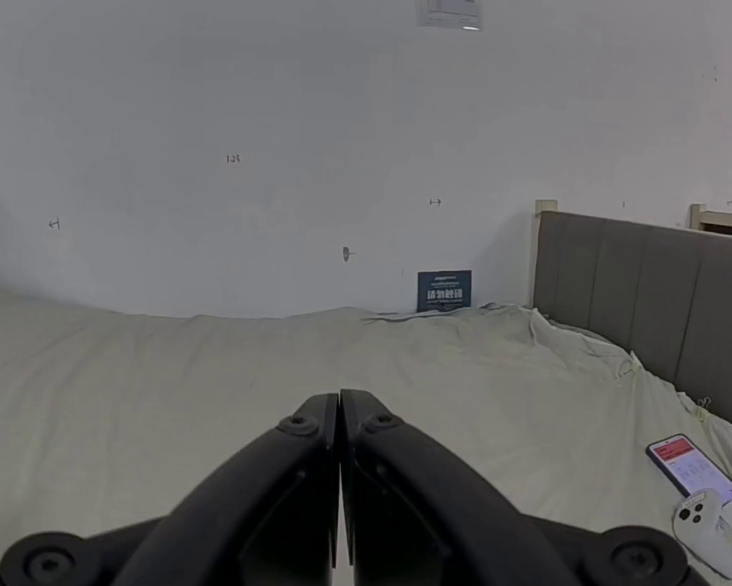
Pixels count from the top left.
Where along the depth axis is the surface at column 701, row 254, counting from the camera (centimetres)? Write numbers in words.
fifty-five centimetres
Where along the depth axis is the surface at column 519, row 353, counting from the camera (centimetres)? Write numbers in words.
eighty-six centimetres
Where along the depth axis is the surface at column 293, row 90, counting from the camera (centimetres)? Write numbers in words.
one hundred eight centimetres
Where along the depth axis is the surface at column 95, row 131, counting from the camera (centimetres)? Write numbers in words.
one hundred three centimetres
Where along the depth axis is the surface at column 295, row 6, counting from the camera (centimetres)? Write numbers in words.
one hundred centimetres
